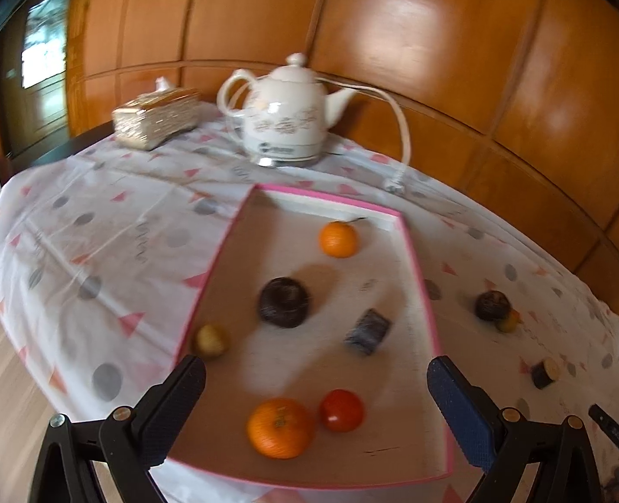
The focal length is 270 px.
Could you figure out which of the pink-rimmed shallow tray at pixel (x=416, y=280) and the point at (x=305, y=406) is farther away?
The pink-rimmed shallow tray at pixel (x=416, y=280).
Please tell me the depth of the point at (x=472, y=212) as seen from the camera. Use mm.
443 mm.
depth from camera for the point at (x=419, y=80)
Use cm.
38.9 cm.
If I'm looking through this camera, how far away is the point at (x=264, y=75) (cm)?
50.1 cm.
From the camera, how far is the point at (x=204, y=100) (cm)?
59.2 cm.
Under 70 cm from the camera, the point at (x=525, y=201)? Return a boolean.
True
